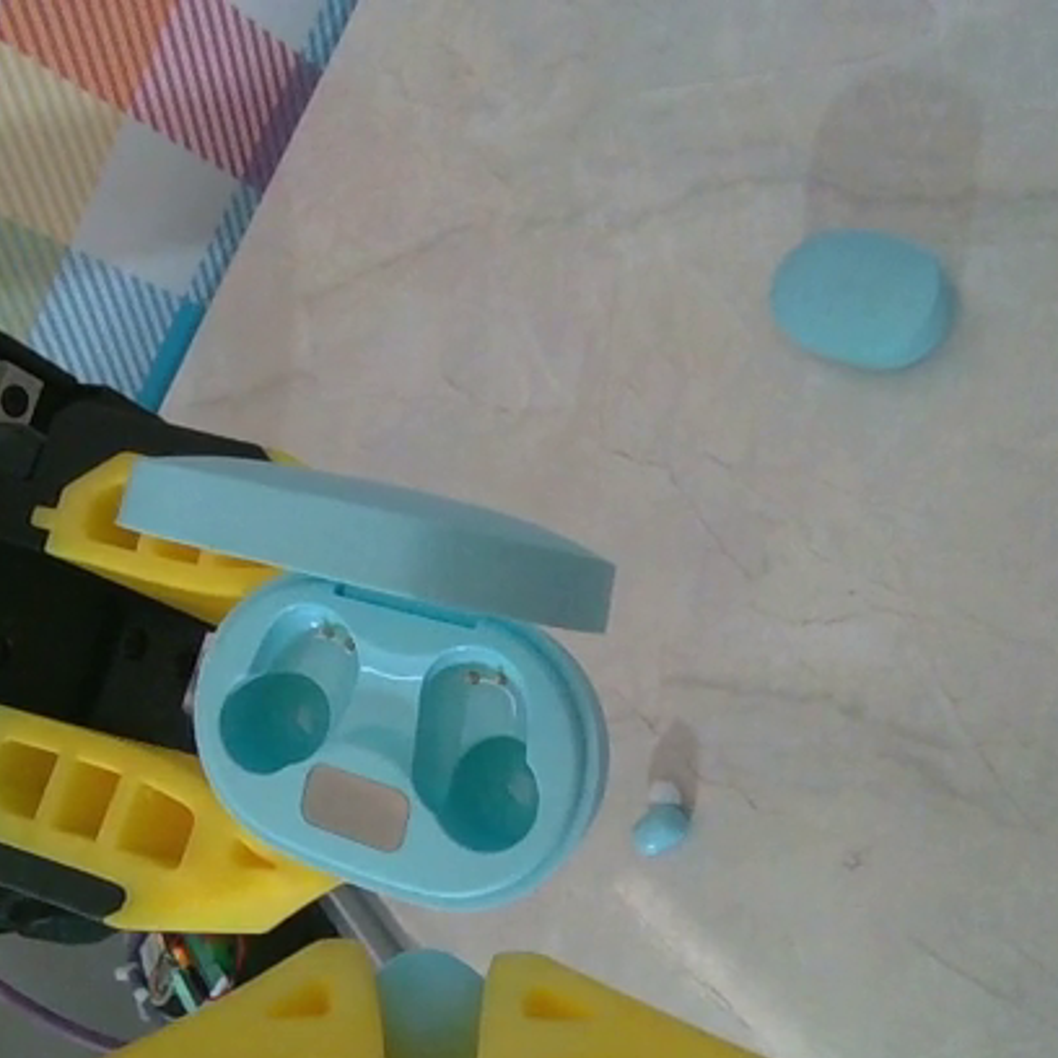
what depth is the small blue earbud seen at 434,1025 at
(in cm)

9.1 cm

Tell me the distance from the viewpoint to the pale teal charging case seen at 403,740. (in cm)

13.3 cm

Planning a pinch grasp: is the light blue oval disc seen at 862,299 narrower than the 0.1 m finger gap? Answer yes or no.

yes

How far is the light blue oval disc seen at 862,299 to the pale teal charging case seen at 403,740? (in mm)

282 mm

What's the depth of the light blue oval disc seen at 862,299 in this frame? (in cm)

33.7 cm

